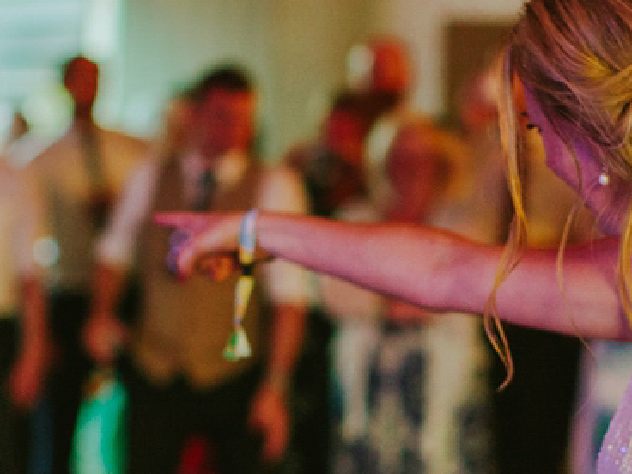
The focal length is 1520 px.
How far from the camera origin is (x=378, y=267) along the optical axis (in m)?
1.72

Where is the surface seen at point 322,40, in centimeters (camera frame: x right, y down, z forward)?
(3, -91, 718)

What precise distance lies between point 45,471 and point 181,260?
3.90 m

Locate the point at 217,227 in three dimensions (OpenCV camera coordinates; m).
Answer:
(-0.11, -0.01, 1.79)

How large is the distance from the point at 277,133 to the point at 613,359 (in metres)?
2.47

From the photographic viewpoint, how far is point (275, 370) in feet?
13.7

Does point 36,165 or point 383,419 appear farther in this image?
point 36,165

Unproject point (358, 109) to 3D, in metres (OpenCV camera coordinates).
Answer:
(0.15, -0.44, 5.27)

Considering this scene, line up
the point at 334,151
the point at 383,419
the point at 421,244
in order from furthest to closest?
the point at 334,151
the point at 383,419
the point at 421,244

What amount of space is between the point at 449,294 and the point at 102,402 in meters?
4.92

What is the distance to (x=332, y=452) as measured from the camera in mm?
4256

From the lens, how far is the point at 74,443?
5.50 meters

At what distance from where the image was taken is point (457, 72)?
22.3 feet

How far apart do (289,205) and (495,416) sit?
3.28 feet

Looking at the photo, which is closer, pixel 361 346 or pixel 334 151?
pixel 361 346

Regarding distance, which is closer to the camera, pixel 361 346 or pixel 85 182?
pixel 361 346

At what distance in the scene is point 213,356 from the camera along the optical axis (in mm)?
4159

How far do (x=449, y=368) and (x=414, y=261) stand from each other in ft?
7.89

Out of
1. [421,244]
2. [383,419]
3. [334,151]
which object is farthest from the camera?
[334,151]

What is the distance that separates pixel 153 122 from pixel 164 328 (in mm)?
2592

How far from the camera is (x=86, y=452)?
282 inches

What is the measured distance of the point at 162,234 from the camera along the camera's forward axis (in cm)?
420

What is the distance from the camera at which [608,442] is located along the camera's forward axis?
1.42 m
